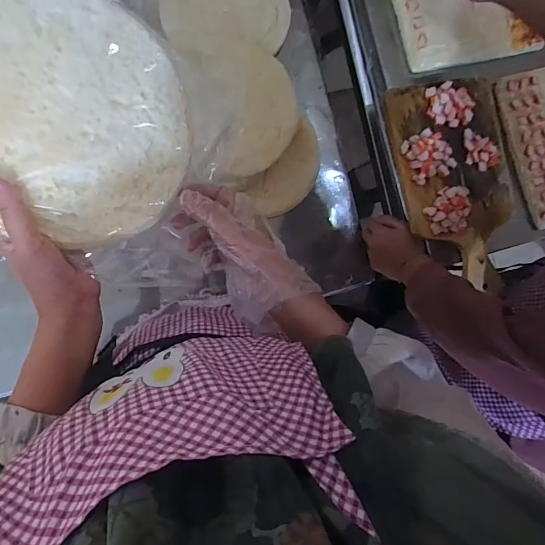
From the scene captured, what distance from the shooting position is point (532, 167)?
624mm

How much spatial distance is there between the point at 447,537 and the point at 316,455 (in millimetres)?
68

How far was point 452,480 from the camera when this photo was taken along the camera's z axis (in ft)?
0.664

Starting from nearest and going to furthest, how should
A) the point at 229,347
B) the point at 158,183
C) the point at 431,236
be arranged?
the point at 229,347
the point at 158,183
the point at 431,236

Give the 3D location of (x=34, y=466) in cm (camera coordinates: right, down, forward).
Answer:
(-13.3, 10.9, 22.1)

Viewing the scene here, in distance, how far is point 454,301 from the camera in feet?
1.537

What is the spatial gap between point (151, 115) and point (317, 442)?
293mm

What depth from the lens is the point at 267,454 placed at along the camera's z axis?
193mm

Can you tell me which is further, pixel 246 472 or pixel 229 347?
pixel 229 347

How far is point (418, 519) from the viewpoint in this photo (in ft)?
0.618

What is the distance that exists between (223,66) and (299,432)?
0.577 meters

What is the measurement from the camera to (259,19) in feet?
2.067

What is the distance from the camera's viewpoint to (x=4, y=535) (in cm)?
18.7

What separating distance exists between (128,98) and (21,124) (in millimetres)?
84

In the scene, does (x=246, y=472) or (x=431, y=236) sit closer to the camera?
(x=246, y=472)

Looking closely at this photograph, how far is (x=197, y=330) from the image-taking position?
392mm

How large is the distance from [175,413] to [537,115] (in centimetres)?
70.4

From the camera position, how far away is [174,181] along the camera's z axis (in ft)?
1.185

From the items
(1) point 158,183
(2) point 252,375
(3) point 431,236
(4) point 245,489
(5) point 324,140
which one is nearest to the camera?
(4) point 245,489

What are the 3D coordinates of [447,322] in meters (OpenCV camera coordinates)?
(0.209, 0.060, 0.473)

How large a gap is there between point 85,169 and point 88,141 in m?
0.023

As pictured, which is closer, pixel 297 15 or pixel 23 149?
pixel 23 149

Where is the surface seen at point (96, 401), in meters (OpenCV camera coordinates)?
(-0.114, 0.084, 0.255)
